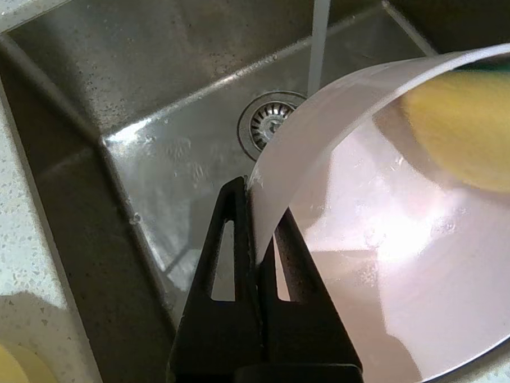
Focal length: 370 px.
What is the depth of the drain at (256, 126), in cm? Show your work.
Real size ~ 10.2 cm
Opposite edges: (241, 145), (284, 92)
Size in pixels = sqrt((284 - 241)**2 + (145 - 92)**2) = 68 px
Distance from the camera = focal length * real size / size in pixels = 370 * 10.2 / 68 = 55.5 cm
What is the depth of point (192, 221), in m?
0.485
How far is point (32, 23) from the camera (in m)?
0.349
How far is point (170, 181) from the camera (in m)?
0.505
